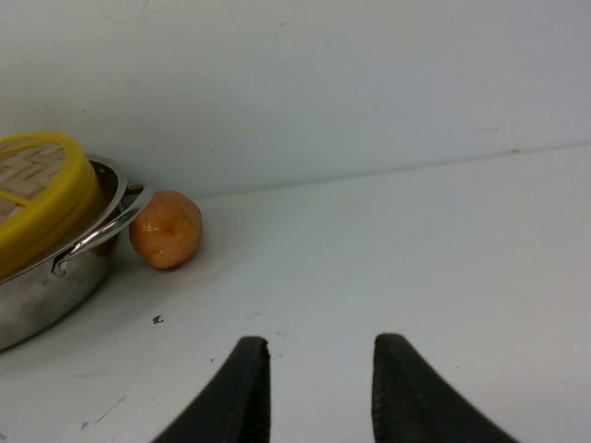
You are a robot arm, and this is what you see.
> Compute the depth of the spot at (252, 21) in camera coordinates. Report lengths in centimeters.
51.2 cm.
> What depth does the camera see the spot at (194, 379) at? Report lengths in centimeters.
36.6 cm.
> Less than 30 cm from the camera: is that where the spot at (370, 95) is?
No.
